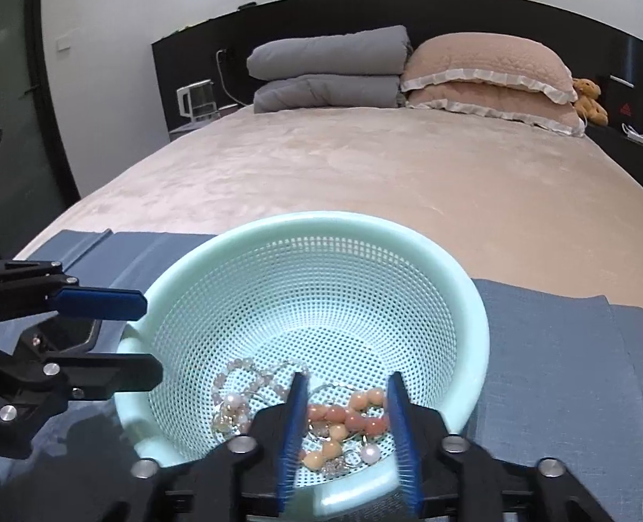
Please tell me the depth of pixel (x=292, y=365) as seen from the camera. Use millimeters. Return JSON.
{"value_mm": 227}
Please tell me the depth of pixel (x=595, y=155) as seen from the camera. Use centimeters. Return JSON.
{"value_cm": 67.2}
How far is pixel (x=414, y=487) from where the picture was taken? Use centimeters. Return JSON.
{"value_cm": 6.1}
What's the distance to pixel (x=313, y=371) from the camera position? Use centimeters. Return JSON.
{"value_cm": 22.1}
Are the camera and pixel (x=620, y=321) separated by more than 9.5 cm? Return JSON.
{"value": true}
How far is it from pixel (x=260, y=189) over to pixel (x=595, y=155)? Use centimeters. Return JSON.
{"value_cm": 91.2}
